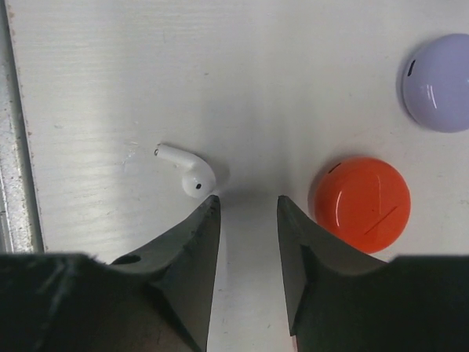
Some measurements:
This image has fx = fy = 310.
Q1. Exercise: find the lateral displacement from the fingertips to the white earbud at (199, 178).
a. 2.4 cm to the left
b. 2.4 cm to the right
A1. a

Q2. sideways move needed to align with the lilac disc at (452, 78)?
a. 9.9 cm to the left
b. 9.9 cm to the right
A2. b

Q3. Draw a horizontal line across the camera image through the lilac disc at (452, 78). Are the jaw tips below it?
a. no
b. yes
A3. b

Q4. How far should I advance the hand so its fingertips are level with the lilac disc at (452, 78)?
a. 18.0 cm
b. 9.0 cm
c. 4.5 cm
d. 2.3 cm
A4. c

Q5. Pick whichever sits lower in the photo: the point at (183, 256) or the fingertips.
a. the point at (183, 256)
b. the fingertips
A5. a

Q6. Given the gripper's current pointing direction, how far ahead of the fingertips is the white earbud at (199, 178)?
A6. 0.8 cm.

